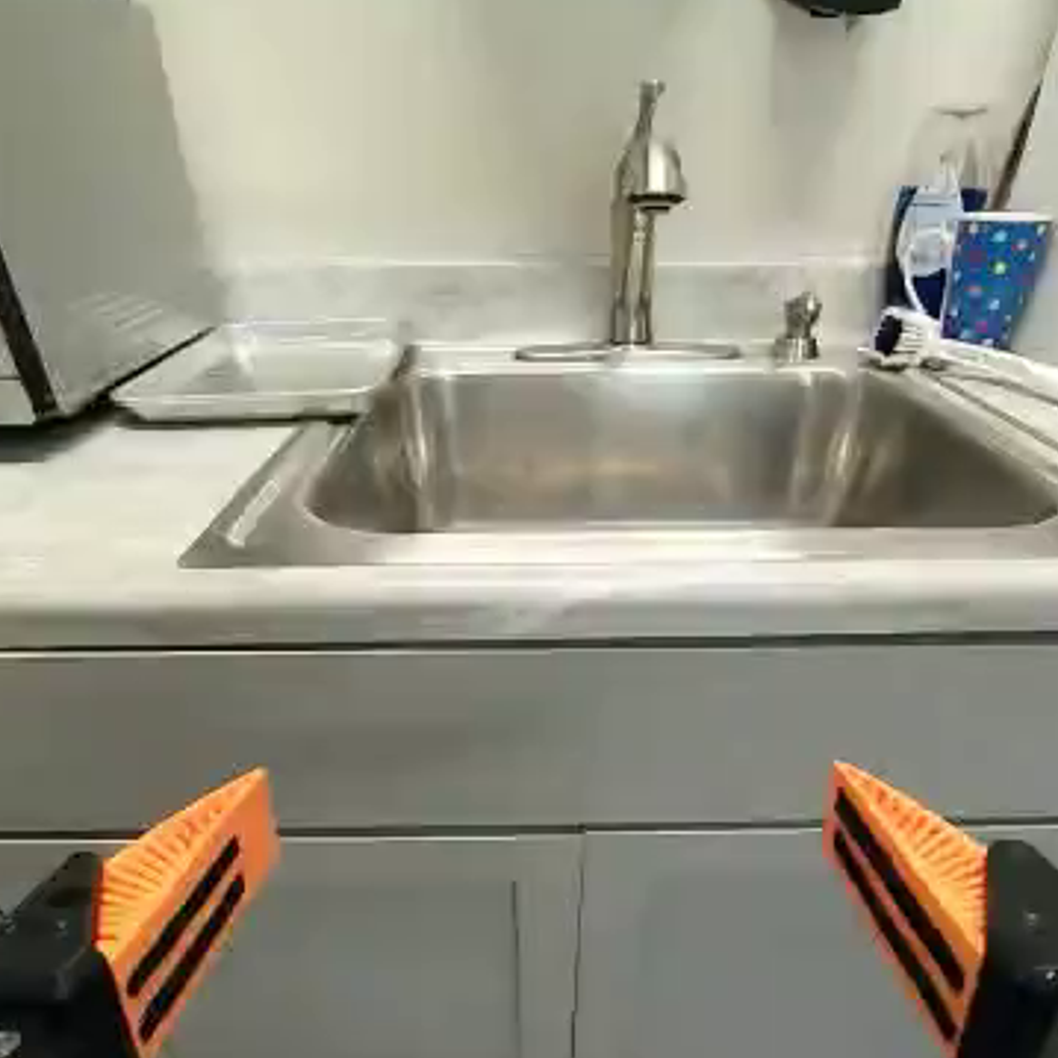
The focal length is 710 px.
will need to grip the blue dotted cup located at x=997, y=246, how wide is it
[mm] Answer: About 81 mm
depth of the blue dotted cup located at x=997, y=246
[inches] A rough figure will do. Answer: About 27 in
